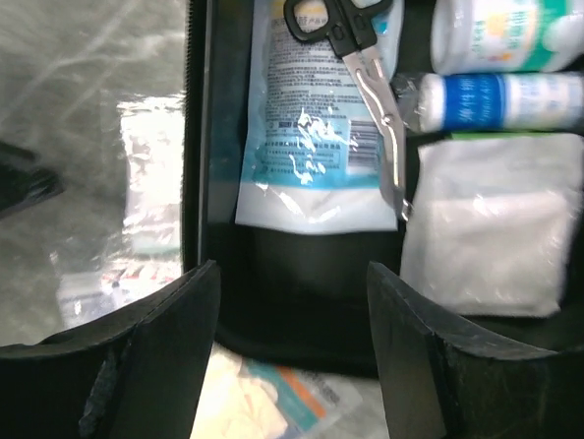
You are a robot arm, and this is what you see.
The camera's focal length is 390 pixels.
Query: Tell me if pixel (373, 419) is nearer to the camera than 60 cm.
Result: yep
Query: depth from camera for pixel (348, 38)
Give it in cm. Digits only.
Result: 21.6
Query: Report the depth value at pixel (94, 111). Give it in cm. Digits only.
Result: 26.7
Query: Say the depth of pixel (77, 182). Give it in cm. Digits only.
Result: 27.4
